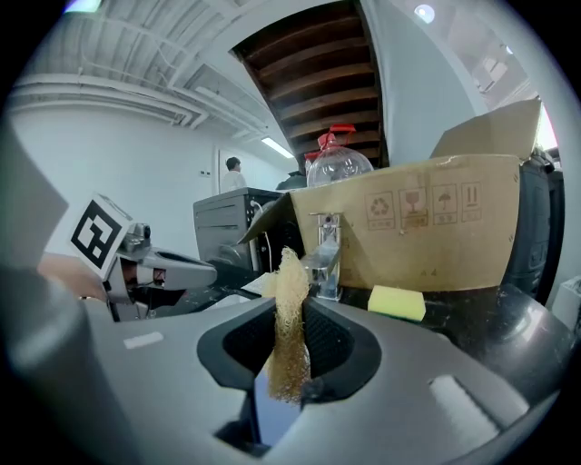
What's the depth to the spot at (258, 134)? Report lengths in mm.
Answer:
Approx. 2409 millimeters
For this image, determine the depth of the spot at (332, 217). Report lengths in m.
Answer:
Approx. 0.225 meters
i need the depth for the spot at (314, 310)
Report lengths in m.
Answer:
Approx. 0.084 meters
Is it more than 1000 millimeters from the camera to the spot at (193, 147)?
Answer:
Yep
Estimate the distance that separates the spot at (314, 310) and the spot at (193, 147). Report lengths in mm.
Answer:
Approx. 2703 millimeters
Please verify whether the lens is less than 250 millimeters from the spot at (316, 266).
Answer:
Yep
